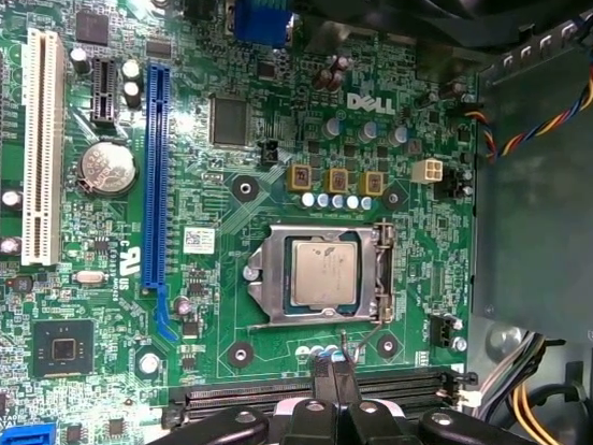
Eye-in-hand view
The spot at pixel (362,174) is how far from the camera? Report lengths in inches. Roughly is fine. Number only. 8
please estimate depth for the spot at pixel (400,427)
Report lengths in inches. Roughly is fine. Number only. 4
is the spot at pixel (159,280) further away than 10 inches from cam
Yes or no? no
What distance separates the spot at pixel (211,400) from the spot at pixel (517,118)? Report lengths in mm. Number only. 201
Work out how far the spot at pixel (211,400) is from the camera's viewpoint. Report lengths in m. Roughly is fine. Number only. 0.18
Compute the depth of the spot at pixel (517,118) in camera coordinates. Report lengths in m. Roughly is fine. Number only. 0.21
